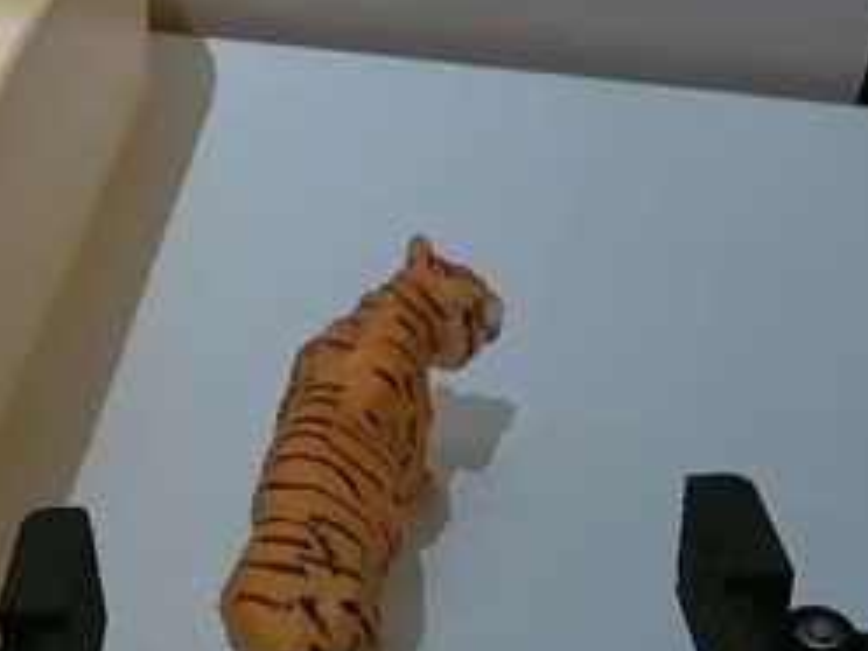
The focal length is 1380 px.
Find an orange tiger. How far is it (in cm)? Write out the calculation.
Pixel: (344, 505)
Endpoints: (253, 507), (396, 556)
Size in pixels = √((396 − 253)² + (556 − 507)²) = 151 px
True size ≈ 2.4 cm
Depth = focal length × true size / size in pixels = 1380 × 2.4 / 151 = 21.9 cm
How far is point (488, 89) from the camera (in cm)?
36.7
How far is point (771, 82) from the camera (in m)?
0.376
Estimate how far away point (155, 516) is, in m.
0.272
